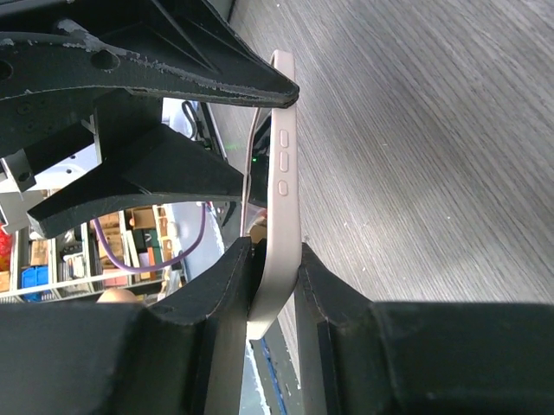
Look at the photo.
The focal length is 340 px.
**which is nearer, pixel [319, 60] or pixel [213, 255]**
pixel [319, 60]

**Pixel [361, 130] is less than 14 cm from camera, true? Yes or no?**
no

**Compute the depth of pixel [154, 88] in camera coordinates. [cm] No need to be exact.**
14 cm

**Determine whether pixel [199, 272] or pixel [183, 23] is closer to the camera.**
pixel [183, 23]

